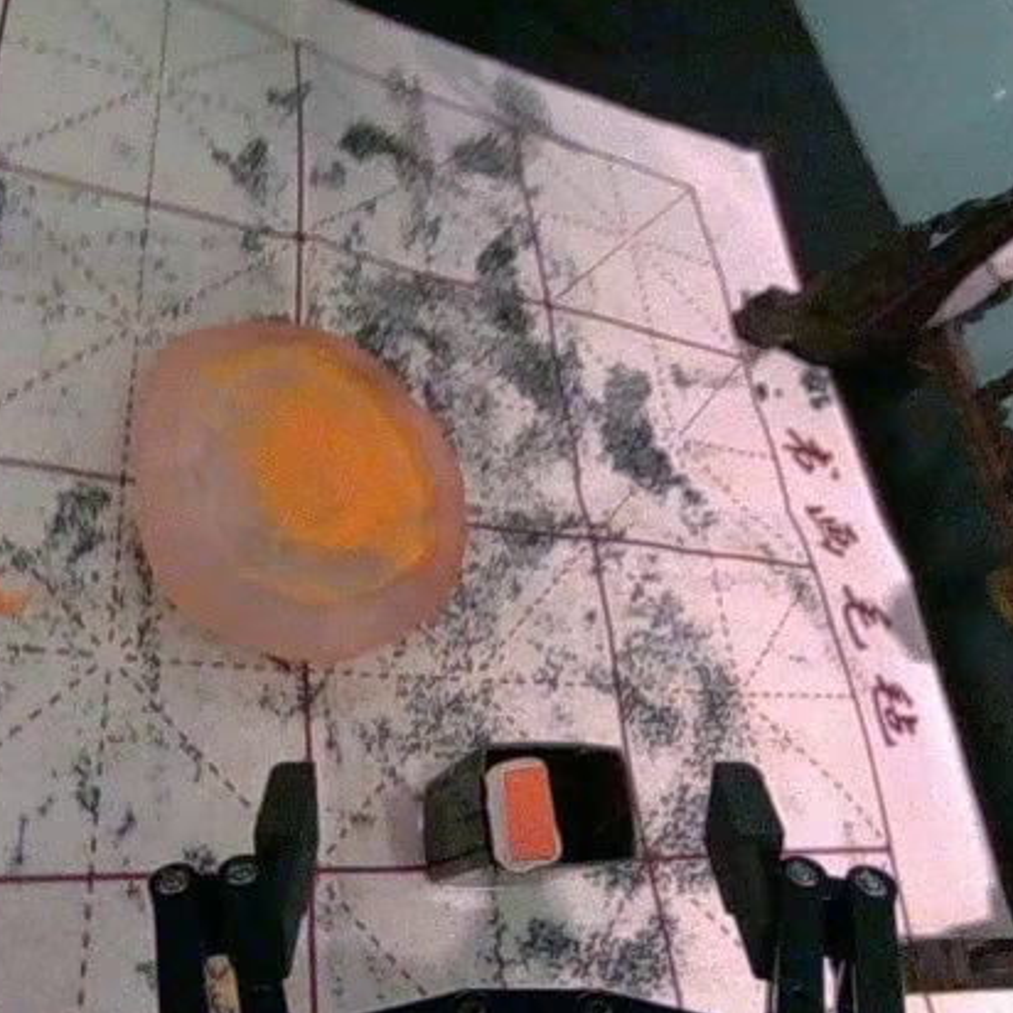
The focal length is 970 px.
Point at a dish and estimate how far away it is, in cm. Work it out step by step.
Position in the image: (185, 515)
Endpoints: (134, 494), (463, 494)
Span in pixels = 463 - 134 = 329 px
Real span ~ 9.2 cm
Distance from the camera = focal length * real span / span in pixels = 970 * 9.2 / 329 = 27.1 cm
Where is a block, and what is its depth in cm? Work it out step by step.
Position in the image: (529, 815)
Endpoints: (512, 762), (531, 868)
Span in pixels = sqrt((531 - 512)**2 + (868 - 762)**2) = 108 px
Real span ~ 2.0 cm
Distance from the camera = focal length * real span / span in pixels = 970 * 2.0 / 108 = 18.0 cm
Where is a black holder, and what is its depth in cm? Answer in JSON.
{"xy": [456, 822], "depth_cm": 23.5}
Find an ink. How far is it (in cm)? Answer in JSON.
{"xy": [333, 475], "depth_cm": 26.9}
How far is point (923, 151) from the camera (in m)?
0.533
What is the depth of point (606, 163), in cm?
43.4
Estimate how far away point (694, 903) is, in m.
0.271
